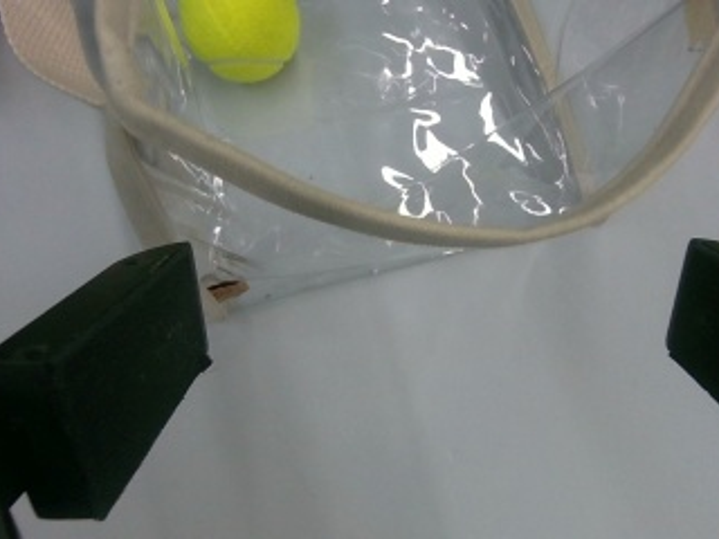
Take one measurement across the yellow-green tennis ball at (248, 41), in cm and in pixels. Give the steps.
Real size ≈ 6.1 cm
Opposite edges: (187, 41), (297, 41)
Apparent size = 297 − 187 = 110 px
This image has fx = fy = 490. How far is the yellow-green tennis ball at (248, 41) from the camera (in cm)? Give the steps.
Depth = focal length × real size ÷ apparent size = 490 × 6.1 ÷ 110 = 27.2 cm
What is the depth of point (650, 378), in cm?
30.0
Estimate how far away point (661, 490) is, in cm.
29.1
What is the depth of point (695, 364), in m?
0.09
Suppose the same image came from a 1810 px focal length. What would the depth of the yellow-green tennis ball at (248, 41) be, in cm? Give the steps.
Depth = focal length × real size ÷ apparent size = 1810 × 6.1 ÷ 110 = 100.4 cm
